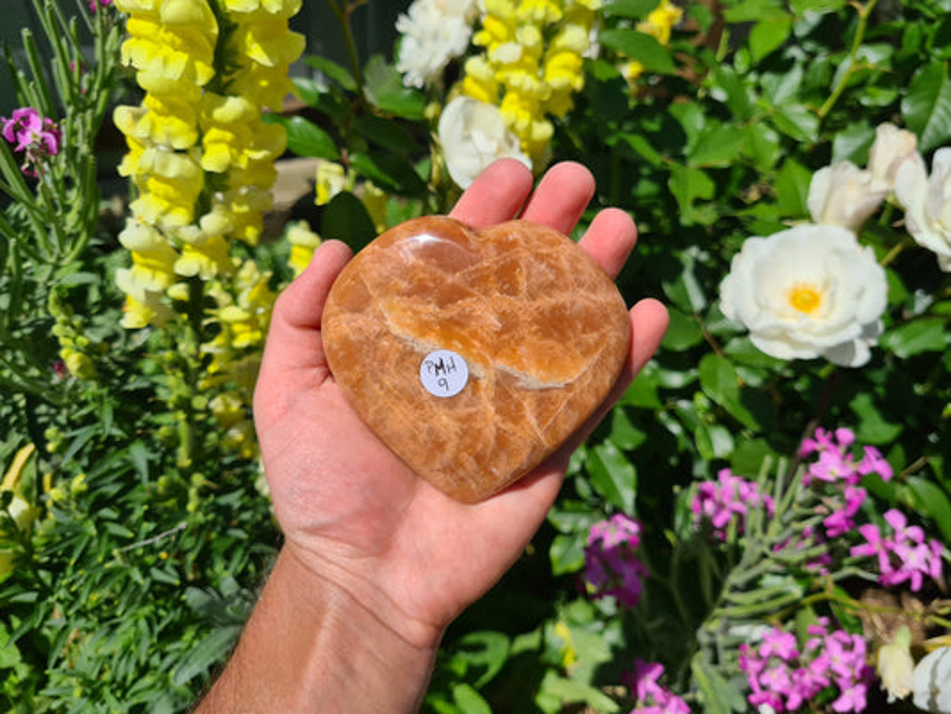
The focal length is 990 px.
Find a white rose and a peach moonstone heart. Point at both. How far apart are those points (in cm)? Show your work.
White rose: at (807, 295), depth ≈ 42.6 cm
Peach moonstone heart: at (473, 345), depth ≈ 40.7 cm
Gap in the image plane ≈ 14.5 cm
Depth gap = 42.6 - 40.7 = 1.9 cm
Distance = sqrt(gap in the image plane^2 + depth gap^2) = sqrt(14.5^2 + 1.9^2) = 14.6 cm
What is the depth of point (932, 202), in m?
0.407
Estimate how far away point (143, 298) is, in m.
0.418
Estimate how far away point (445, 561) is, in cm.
40.4
